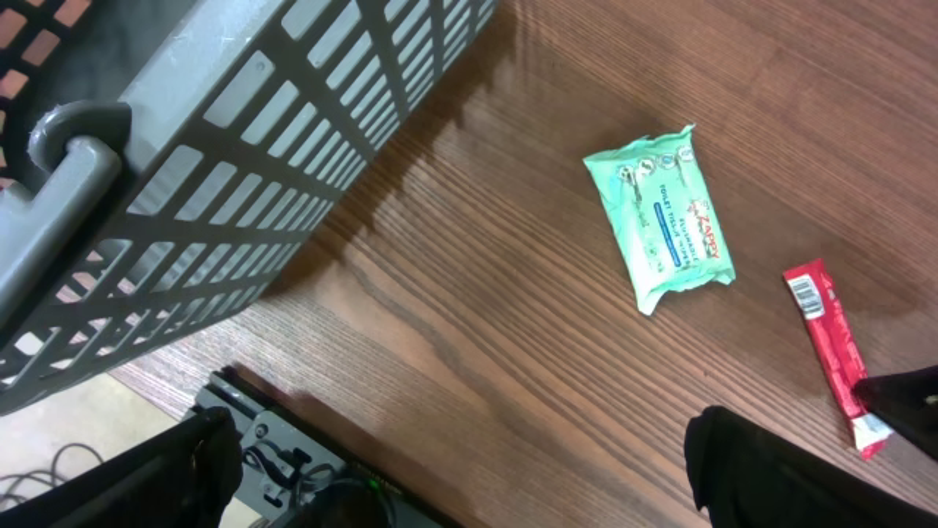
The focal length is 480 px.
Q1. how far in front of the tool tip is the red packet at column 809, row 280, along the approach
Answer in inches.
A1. Roughly 10 in

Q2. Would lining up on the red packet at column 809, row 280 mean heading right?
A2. Yes

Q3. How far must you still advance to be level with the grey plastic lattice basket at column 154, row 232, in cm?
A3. Roughly 8 cm

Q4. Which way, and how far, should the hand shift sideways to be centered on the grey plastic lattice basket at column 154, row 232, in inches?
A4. Left: 4 in

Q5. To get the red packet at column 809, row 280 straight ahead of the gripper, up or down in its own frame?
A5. Down

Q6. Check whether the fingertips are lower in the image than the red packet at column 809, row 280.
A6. Yes

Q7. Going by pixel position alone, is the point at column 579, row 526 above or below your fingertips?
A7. Below

